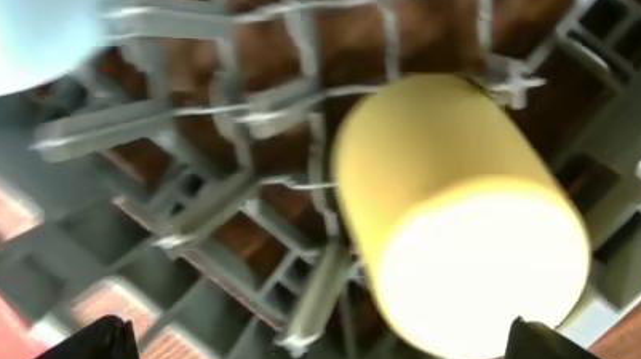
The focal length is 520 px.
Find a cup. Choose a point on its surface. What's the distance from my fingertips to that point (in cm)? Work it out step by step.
Where the fingertips would meet: pixel (320, 343), depth ≈ 9.5 cm
Cup: pixel (462, 219), depth ≈ 13.0 cm
Ahead = object depth − fingertip depth = 13.0 − 9.5 = 3.5 cm
Right of the fingertips ≈ 3.6 cm
Down from the fingertips ≈ -1.8 cm
Straight-line distance = √(ahead² + right² + down²) = √(3.5² + 3.6² + (-1.8)²) = 5.3 cm
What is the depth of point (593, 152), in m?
0.194
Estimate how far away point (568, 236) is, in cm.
12.8
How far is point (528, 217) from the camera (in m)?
0.127
